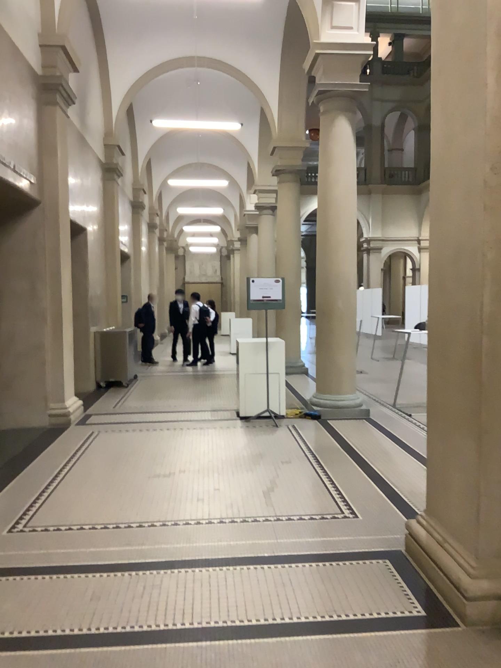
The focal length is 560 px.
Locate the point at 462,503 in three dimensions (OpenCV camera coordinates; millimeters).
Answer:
(1062, 885, 2785)

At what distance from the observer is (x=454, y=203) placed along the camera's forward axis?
281cm

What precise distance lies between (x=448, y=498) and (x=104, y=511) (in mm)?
2400

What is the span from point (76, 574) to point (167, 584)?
553 mm

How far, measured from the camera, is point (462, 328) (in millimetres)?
2846

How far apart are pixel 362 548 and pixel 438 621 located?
809 mm

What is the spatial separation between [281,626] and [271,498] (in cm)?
160

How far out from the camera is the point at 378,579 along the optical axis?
3061 mm

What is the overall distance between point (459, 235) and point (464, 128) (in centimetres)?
52

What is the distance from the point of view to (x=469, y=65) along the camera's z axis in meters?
2.65

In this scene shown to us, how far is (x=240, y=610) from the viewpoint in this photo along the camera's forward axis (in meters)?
2.75

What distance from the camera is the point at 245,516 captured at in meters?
3.92

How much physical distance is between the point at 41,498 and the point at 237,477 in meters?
1.53

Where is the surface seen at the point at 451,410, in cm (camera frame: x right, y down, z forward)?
(104, 43, 287)

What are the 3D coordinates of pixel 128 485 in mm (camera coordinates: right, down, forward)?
(-974, 1271, 4461)

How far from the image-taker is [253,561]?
3279 millimetres

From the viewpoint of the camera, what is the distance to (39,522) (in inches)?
151

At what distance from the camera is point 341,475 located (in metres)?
4.64
